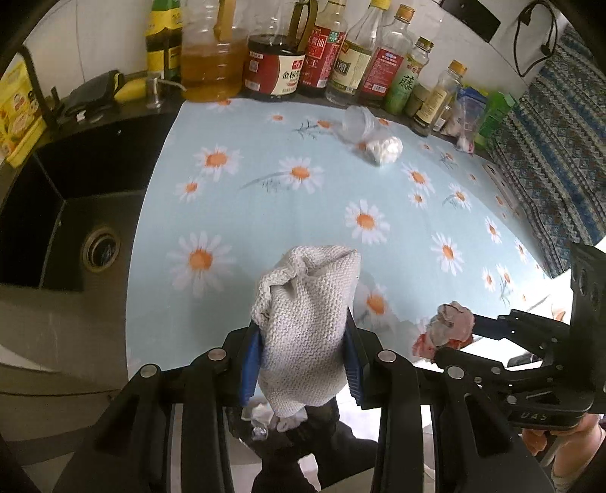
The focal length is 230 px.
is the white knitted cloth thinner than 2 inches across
yes

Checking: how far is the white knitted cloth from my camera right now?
4 inches

